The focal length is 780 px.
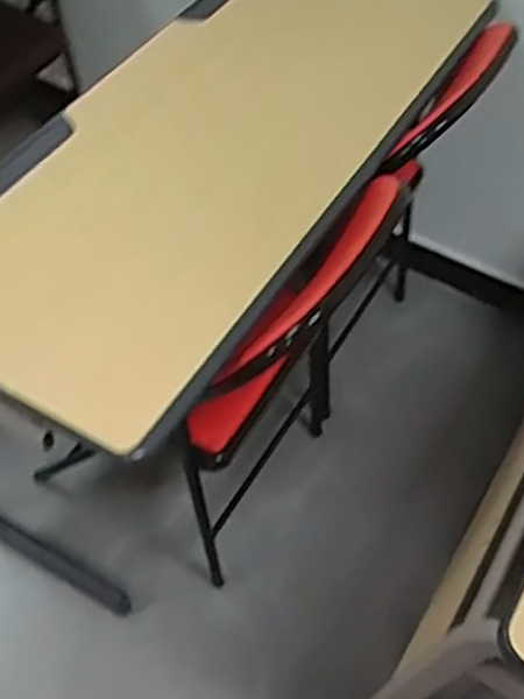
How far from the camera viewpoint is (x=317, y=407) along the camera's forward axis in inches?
69.86

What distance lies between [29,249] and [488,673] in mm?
867

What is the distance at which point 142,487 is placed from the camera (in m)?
1.707

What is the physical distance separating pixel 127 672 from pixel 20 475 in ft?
1.520

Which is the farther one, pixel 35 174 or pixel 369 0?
pixel 369 0

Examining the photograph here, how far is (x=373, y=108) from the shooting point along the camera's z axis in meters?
1.665

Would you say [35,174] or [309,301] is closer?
[309,301]

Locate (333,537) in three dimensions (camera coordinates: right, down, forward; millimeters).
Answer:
(158, 413, 1668)

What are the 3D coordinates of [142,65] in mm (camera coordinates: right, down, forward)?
(-197, -461, 1343)

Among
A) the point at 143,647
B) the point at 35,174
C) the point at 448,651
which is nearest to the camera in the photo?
the point at 448,651

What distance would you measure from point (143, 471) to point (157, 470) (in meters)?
0.042

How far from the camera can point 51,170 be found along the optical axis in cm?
119.6

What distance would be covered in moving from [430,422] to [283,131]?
722 mm

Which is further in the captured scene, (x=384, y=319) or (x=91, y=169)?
(x=384, y=319)

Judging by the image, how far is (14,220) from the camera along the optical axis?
1166 millimetres

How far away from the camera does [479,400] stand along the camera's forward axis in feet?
5.871

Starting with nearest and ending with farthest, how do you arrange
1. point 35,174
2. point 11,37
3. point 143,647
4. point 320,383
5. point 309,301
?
point 309,301 → point 35,174 → point 143,647 → point 320,383 → point 11,37

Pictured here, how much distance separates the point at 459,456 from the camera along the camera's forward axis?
1.755m

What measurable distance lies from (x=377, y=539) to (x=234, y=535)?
0.321 metres

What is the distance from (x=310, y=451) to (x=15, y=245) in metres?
0.849

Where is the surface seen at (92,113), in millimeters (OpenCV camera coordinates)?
(-261, -359, 1246)

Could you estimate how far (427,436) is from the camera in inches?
70.14

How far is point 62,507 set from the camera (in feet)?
5.237
